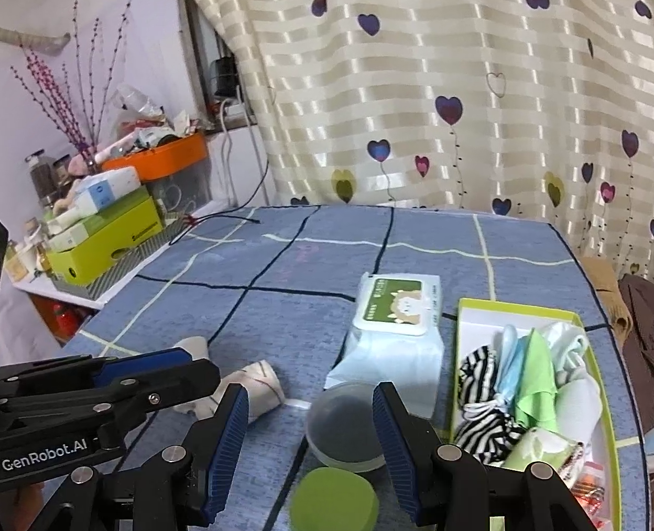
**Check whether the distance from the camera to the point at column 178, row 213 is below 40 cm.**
no

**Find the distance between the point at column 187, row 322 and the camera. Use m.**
The camera is 0.405 m from the point at column 187, row 322.

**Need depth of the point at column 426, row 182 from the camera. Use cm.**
It's about 66.8 cm away.

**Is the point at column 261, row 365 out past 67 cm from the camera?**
no

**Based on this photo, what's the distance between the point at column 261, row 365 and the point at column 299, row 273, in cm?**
The distance is about 21.3 cm.

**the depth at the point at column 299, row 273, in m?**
About 0.471 m from the camera.

